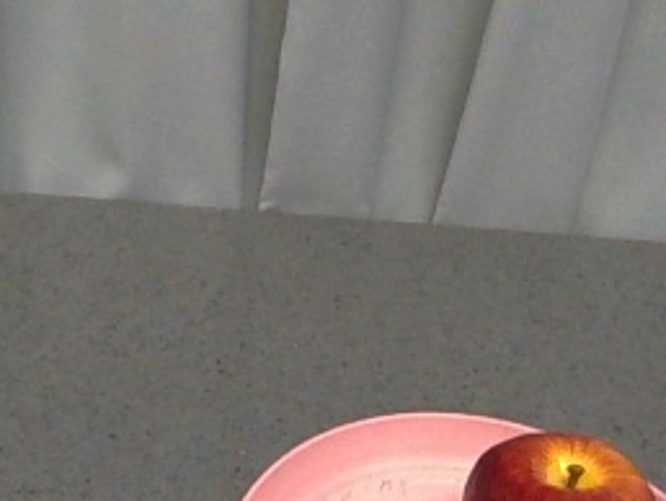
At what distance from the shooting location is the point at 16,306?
603 mm

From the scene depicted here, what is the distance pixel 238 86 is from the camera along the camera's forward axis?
2.289 feet

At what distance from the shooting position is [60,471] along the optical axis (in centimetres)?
48.8

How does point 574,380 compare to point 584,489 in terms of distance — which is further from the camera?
point 574,380

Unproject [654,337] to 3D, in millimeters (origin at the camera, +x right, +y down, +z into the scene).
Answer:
(198, 55, 667)

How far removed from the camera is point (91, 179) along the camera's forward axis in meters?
0.732

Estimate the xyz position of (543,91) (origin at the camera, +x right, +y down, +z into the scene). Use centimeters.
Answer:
(13.6, -10.4, 70.7)

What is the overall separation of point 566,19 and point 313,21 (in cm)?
16.0

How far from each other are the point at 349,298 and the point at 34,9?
281mm

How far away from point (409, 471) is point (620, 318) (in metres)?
0.235

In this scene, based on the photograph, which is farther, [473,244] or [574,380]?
[473,244]

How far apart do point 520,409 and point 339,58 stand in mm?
256

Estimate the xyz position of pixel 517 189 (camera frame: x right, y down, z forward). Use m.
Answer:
(0.127, -0.042, 0.748)

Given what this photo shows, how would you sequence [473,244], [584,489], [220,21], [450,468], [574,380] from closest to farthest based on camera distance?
[584,489]
[450,468]
[574,380]
[220,21]
[473,244]

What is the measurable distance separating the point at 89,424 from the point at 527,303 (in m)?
0.301

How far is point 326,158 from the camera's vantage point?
725 mm

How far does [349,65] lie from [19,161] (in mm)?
245

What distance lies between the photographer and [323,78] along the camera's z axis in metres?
0.690

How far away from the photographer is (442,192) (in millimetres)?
746

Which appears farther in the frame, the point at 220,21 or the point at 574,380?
the point at 220,21

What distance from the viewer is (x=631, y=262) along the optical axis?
74.6 cm

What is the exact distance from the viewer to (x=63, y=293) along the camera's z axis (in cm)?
62.3

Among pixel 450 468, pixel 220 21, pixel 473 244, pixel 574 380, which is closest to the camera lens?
pixel 450 468
